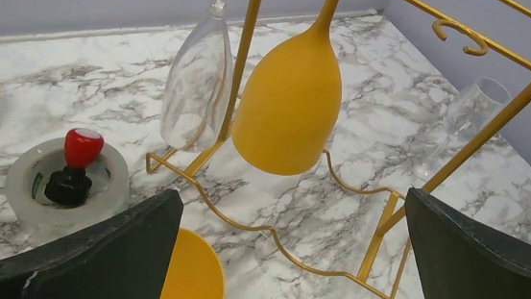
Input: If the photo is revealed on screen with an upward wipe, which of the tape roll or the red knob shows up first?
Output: the tape roll
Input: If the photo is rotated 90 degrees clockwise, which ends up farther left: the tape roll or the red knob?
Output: the tape roll
